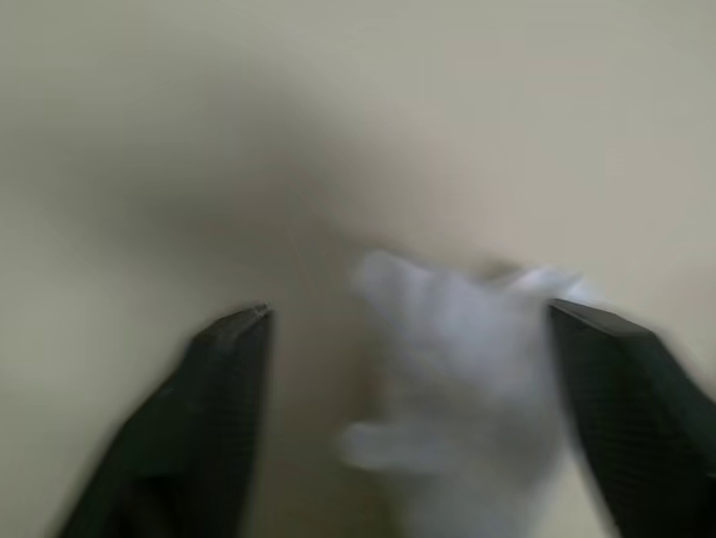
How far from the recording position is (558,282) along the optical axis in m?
0.126

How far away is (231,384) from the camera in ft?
0.239

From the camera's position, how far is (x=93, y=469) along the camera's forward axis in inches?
2.42

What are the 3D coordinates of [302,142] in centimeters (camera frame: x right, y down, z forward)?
(-1.4, -3.2, 12.6)

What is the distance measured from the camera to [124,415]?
0.083 meters

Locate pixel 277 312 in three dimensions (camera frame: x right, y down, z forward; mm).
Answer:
(-16, 9, 101)

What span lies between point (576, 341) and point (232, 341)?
0.059 meters

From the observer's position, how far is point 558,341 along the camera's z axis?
9.4 cm

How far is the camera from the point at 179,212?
0.357 feet

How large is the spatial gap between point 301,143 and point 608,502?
0.327 ft

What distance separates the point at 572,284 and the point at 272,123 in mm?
87

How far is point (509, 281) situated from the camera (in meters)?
0.119

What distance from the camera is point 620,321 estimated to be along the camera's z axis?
0.081m

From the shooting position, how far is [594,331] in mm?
80

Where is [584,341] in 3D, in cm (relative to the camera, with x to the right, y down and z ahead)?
(3.9, 1.2, 8.4)
